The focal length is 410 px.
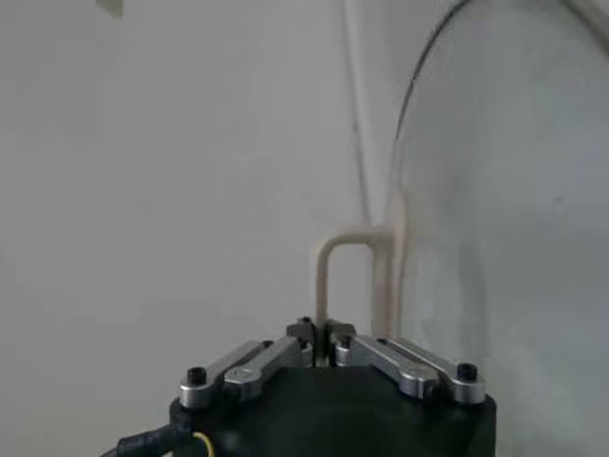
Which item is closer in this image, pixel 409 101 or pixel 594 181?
pixel 594 181

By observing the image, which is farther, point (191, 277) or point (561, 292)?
point (191, 277)

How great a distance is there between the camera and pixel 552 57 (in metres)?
0.144

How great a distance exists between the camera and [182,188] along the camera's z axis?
0.552m

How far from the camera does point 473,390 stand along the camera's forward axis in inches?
5.95

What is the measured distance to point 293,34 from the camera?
53.4 cm

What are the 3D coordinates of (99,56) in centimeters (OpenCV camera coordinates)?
(-27.2, -22.8, 53.4)

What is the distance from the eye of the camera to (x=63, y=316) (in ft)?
1.865

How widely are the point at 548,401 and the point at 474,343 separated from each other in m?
0.073

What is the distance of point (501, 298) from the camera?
0.208 m

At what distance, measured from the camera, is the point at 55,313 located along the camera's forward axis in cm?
56.8

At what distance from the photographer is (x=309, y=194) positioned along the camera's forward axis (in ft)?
1.817

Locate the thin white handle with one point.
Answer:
[323,276]

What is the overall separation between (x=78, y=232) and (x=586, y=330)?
584mm

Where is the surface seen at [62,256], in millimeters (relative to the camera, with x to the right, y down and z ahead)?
(-338, 39, 560)

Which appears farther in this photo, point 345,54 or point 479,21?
point 345,54

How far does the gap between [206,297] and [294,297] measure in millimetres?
123

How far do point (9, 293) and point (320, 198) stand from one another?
461mm
